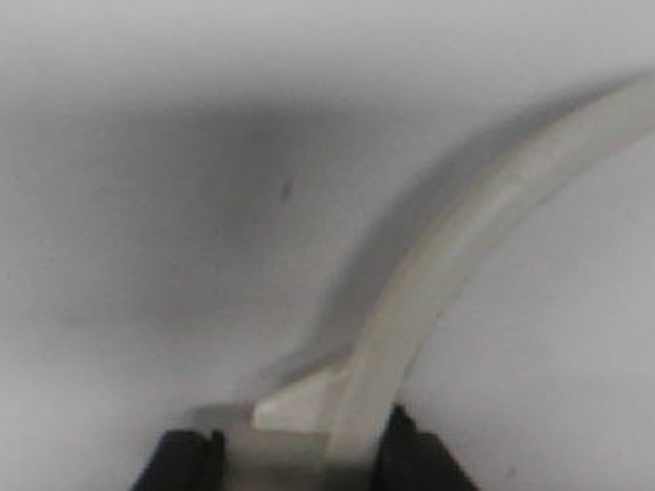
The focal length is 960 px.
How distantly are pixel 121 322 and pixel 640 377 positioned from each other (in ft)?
0.255

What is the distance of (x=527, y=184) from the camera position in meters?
0.120

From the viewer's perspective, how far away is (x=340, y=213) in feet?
0.453

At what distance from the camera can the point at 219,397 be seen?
13.6 centimetres

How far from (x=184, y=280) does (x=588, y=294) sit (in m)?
0.060

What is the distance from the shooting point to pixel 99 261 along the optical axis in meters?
0.132

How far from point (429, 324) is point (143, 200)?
0.043m

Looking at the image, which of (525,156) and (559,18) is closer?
(525,156)

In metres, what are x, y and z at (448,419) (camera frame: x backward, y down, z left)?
(-0.142, 0.026, -0.018)

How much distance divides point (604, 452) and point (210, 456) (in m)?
0.065

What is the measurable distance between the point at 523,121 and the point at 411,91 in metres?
0.017

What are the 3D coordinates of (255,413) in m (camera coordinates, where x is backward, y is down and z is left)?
(-0.130, 0.023, 0.010)

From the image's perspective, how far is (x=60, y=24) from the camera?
0.429 feet

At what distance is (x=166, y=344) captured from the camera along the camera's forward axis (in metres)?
0.134

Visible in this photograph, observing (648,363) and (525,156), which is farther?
(648,363)

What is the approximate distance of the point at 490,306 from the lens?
0.469 ft

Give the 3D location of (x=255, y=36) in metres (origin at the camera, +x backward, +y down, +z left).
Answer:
(-0.136, -0.029, 0.010)

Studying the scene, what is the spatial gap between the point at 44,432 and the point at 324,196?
0.051 meters

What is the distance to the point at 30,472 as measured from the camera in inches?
5.14

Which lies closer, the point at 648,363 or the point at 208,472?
the point at 208,472

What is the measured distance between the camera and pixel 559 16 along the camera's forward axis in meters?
0.143
